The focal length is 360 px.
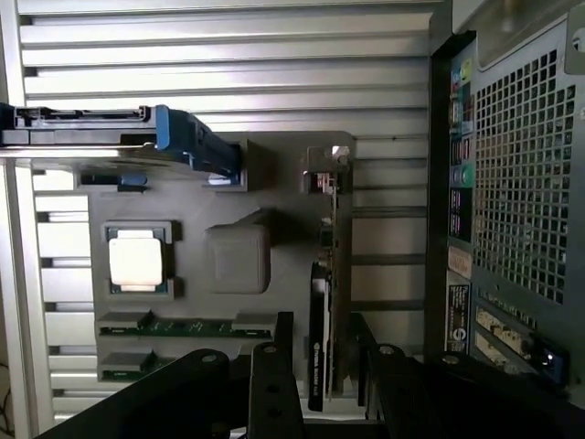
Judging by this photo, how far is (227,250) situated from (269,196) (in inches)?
5.58

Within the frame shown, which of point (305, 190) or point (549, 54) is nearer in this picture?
point (549, 54)

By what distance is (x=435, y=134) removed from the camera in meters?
0.27

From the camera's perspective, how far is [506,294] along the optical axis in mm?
196

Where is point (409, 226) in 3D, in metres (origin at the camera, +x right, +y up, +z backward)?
(0.096, -0.002, -0.295)

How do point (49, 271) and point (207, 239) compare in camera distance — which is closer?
point (207, 239)

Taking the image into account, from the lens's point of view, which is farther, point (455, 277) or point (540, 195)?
point (455, 277)

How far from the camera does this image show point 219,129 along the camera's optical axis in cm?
29.5

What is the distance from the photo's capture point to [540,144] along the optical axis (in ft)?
0.55

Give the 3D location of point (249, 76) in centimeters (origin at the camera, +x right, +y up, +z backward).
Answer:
(-3.4, 11.9, -28.9)

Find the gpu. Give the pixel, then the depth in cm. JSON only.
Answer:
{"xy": [324, 315], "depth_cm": 21.9}

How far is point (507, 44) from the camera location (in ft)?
0.67

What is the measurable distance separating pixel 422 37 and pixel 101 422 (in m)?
0.31

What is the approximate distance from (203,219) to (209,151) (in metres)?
0.12

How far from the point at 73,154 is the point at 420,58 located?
256 millimetres

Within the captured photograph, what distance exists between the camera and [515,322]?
7.42 inches

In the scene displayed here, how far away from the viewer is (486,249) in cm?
21.8

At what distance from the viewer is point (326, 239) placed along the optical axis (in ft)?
0.73
